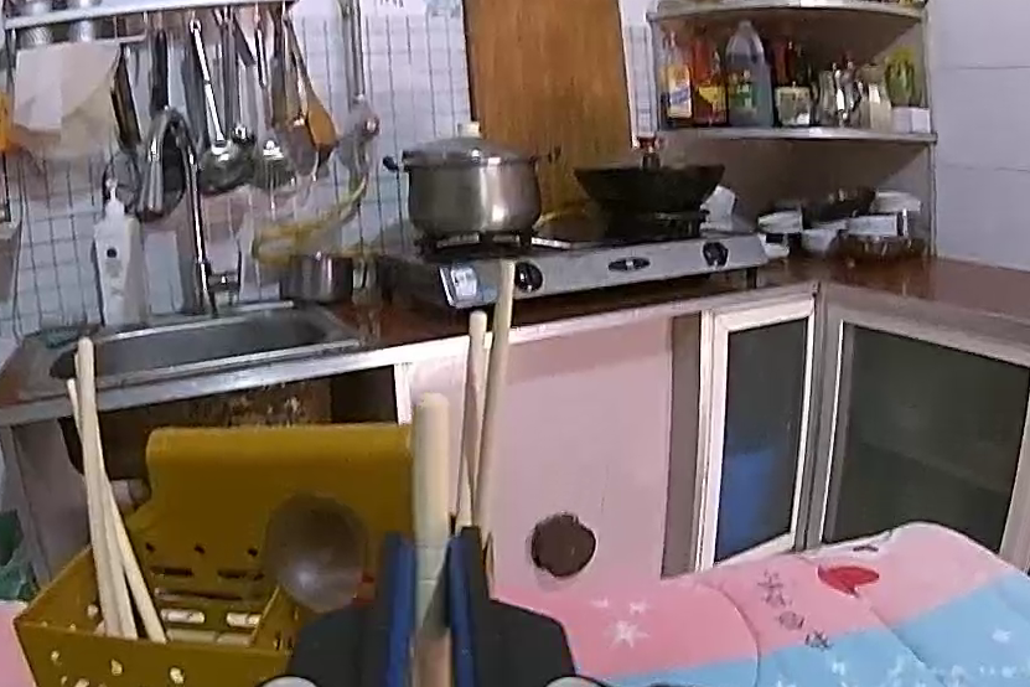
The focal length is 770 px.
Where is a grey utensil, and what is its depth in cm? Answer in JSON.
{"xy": [315, 541], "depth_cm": 26.1}
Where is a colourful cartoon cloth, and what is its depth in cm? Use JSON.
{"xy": [977, 686], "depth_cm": 26.6}
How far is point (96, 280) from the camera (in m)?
1.457
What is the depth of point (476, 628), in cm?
9.2
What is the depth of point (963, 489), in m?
1.131
